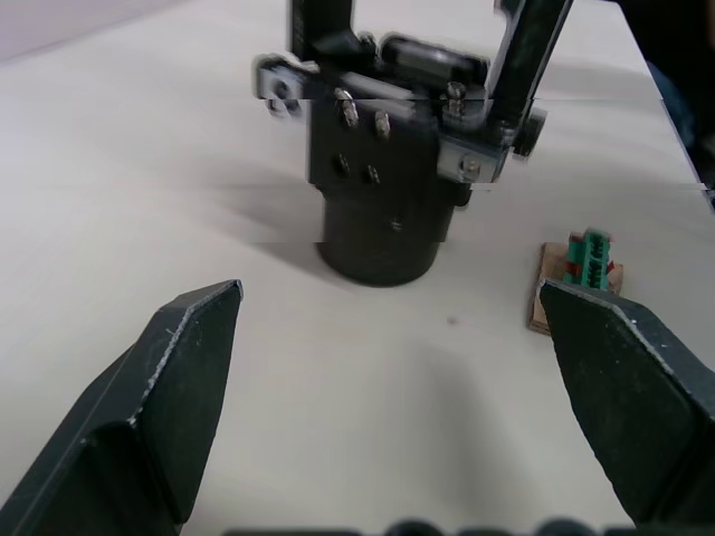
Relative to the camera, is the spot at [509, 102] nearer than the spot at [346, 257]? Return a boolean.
True
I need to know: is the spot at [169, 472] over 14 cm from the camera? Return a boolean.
False
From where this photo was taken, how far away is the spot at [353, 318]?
About 14.5 cm.
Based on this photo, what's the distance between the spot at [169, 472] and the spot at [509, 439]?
About 8.8 cm.
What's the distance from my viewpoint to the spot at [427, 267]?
About 15.9 cm.
